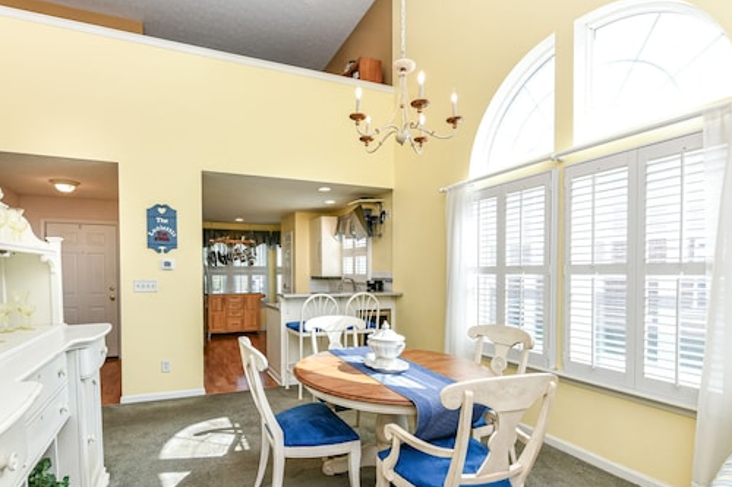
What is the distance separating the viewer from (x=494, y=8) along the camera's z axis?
3404mm

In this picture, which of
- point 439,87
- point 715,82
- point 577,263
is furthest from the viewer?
point 439,87

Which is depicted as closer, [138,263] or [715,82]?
[715,82]

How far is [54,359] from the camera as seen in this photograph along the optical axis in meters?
1.47

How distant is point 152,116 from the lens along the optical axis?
3.57 m

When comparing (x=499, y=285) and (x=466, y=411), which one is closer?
(x=466, y=411)

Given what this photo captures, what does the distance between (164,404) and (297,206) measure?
3.60 m

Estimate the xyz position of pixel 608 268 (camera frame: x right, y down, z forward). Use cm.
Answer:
(147, 15, 256)

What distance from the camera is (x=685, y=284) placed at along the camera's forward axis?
225cm

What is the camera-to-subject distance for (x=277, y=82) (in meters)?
4.17

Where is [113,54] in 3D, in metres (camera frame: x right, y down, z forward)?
(-2.41, -1.80, 3.43)

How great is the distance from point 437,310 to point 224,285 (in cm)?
533

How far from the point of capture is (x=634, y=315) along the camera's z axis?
2.44 metres

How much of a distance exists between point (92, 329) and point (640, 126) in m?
3.32

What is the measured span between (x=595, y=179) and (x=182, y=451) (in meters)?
3.30

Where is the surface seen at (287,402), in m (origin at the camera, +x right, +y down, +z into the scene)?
(-0.74, 1.48, 3.54)

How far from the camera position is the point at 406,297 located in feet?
14.8

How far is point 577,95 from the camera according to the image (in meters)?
2.81

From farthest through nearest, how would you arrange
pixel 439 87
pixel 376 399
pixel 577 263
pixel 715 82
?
pixel 439 87, pixel 577 263, pixel 715 82, pixel 376 399

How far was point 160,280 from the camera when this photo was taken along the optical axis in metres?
3.59

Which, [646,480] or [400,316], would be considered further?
[400,316]

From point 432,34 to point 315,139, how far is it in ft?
5.38

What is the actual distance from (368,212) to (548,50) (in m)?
2.79
